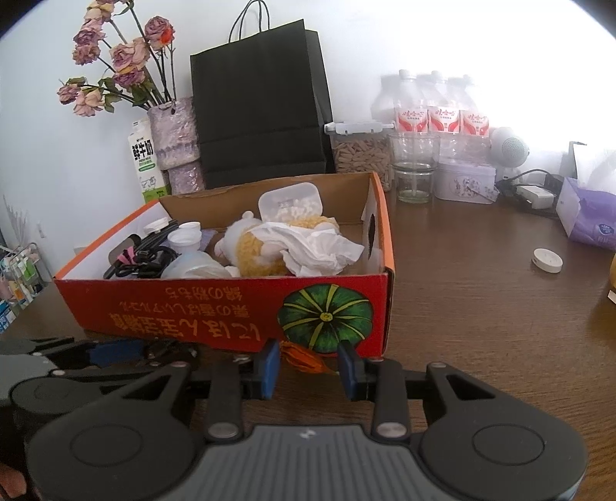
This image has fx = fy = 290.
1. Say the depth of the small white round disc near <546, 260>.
I'd say 24 centimetres.
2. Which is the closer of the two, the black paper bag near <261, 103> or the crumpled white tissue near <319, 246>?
The crumpled white tissue, by the look of it.
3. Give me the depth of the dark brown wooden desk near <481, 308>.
21 centimetres or so.
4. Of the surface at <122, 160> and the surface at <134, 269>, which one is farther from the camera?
I think the surface at <122, 160>.
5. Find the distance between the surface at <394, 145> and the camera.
Maybe 44 centimetres.
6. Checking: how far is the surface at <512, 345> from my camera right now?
Roughly 17 centimetres.
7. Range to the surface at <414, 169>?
About 42 centimetres.
